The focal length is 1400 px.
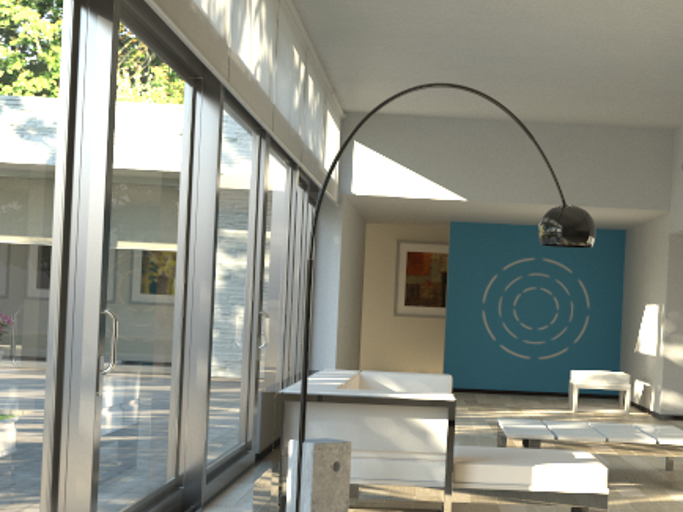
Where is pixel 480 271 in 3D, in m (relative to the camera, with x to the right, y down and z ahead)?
(1.79, 0.20, 17.94)

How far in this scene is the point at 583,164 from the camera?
1449cm

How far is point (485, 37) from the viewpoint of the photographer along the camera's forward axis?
33.7 feet

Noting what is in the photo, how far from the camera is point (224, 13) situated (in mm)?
6847

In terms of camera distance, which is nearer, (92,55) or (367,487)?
(92,55)

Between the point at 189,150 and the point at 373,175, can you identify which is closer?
the point at 189,150

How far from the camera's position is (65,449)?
509 centimetres

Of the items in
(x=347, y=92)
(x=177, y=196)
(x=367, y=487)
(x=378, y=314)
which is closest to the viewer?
(x=367, y=487)

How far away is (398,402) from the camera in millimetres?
5989

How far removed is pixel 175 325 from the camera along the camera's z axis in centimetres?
679

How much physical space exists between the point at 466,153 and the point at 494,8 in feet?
17.5

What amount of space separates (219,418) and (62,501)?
262 cm

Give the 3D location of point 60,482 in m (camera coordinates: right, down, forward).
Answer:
(-0.99, 0.81, 5.09)

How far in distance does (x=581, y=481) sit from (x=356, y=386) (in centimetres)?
201

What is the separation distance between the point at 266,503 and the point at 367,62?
20.3 ft

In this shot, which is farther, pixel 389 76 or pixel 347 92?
pixel 347 92

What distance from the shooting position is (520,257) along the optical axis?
1791cm

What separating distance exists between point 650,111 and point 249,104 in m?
6.46

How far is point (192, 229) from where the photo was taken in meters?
6.99

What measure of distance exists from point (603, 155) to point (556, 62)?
361 centimetres

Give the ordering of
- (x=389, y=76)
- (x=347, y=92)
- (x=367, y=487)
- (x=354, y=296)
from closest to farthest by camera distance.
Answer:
(x=367, y=487) → (x=389, y=76) → (x=347, y=92) → (x=354, y=296)

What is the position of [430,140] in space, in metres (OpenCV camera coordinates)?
(0.93, -1.20, 14.61)

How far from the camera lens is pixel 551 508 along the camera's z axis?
7342mm
